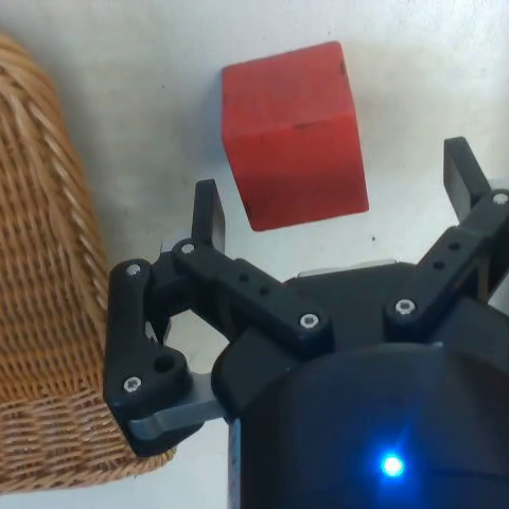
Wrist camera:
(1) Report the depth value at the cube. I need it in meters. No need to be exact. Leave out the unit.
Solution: 0.23
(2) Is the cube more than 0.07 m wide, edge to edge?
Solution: Nope
